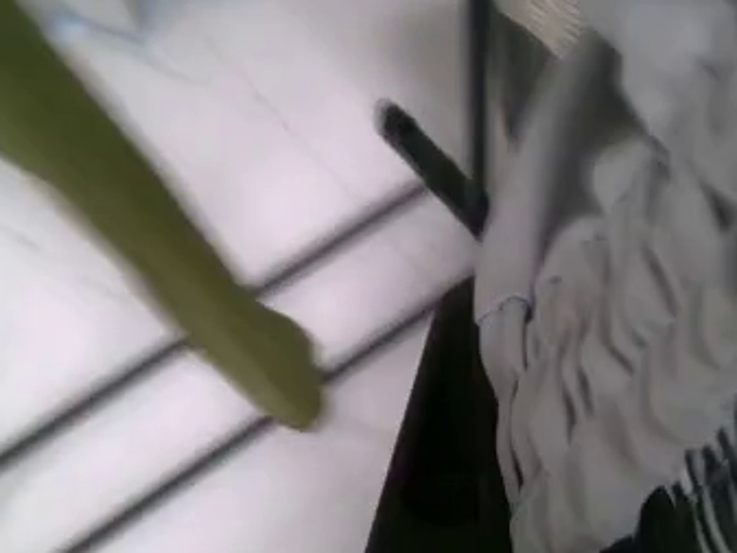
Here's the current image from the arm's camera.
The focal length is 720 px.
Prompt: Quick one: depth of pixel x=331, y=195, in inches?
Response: 36 in.

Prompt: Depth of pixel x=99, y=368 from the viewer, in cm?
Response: 84 cm.

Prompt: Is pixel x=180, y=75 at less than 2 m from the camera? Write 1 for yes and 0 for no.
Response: 1

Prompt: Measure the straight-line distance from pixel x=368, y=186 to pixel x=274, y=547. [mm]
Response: 442 mm.

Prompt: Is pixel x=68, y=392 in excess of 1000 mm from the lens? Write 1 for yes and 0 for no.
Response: 0

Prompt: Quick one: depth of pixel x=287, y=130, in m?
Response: 0.96 m.

